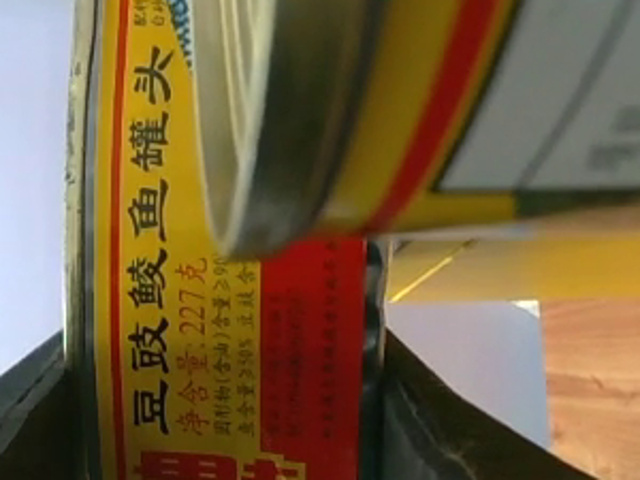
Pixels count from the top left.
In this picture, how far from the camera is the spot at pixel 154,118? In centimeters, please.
10.7 cm
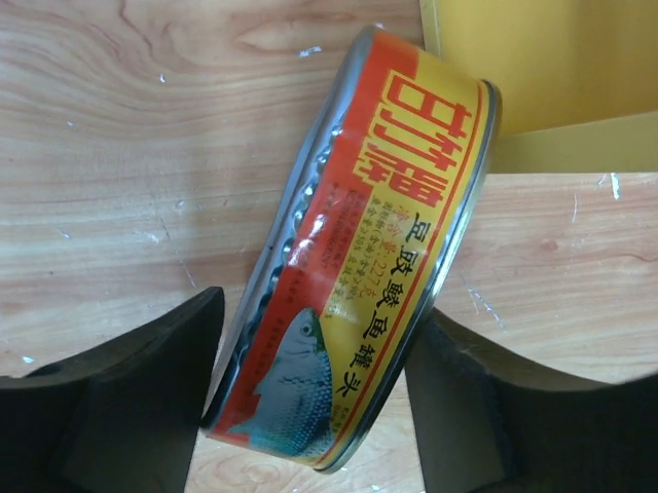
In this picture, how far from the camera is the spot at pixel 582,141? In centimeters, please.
9.8 cm
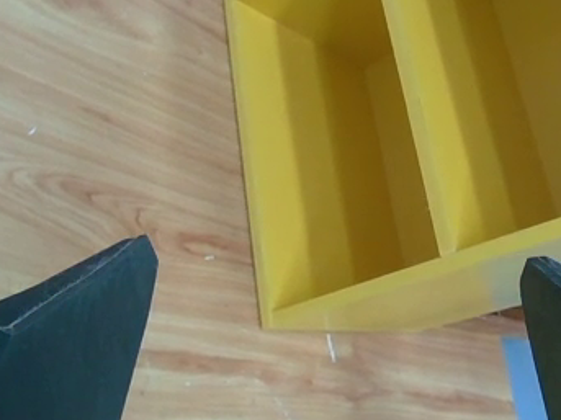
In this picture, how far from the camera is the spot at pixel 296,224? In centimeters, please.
60.4 cm
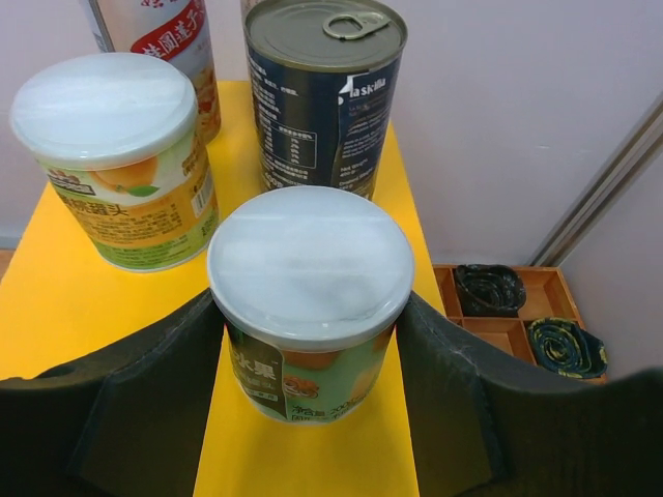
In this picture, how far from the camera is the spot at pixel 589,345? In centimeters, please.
52.7 cm
